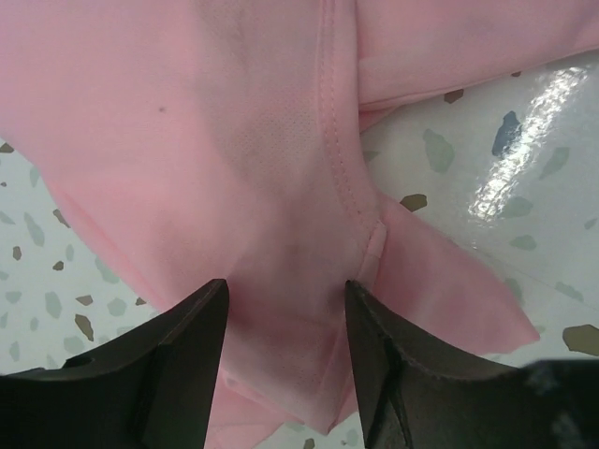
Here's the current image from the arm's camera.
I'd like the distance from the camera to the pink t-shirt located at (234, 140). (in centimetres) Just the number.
13.1
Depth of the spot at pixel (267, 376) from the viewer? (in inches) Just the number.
5.8
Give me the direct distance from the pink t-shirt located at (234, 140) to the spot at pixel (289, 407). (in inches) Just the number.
4.3
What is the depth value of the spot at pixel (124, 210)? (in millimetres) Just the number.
152
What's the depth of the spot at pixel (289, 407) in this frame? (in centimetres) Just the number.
14.9
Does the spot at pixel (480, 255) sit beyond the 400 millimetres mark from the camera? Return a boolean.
false
